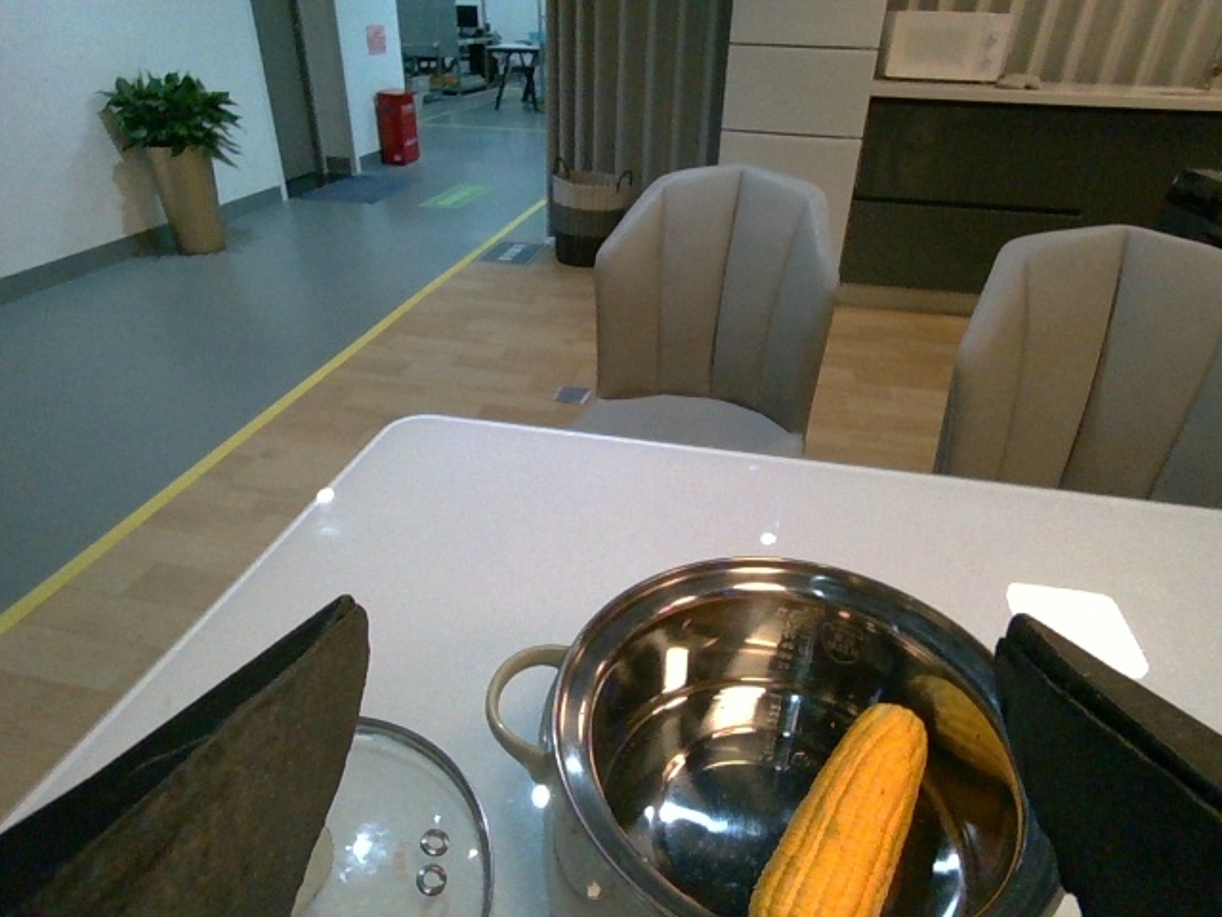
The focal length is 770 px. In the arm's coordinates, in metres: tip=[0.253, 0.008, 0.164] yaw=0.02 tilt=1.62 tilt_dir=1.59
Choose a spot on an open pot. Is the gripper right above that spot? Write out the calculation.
Open pot: at (791, 746)
Spot straight below the gripper: below the image
Error right in the image: about 0.108 m
Error up in the image: about 0.247 m
Image right, in the arm's axes = (cos(yaw), sin(yaw)) = (cos(0.02), sin(0.02)) = (1.000, 0.020)
Image up, in the arm's axes = (-sin(yaw), cos(yaw)) = (-0.020, 1.000)
Move = error right * image right + error up * image up = 0.108 * (1.000, 0.020) + 0.247 * (-0.020, 1.000) = (0.103, 0.249) m
Target = tip + move = (0.253, 0.008) + (0.103, 0.249) = (0.356, 0.257) m
Length of the move = sqrt(0.103^2 + 0.249^2) = 0.269 m
Lined up (within 0.02 m)? 0.269 >= 0.02, so no
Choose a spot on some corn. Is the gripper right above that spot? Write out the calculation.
Corn: at (846, 812)
Spot straight below the gripper: below the image
Error right in the image: about 0.101 m
Error up in the image: about 0.146 m
Image right, in the arm's axes = (cos(yaw), sin(yaw)) = (cos(0.02), sin(0.02)) = (1.000, 0.020)
Image up, in the arm's axes = (-sin(yaw), cos(yaw)) = (-0.020, 1.000)
Move = error right * image right + error up * image up = 0.101 * (1.000, 0.020) + 0.146 * (-0.020, 1.000) = (0.098, 0.148) m
Target = tip + move = (0.253, 0.008) + (0.098, 0.148) = (0.351, 0.156) m
Length of the move = sqrt(0.098^2 + 0.148^2) = 0.178 m
Lined up (within 0.02 m)? 0.178 >= 0.02, so no
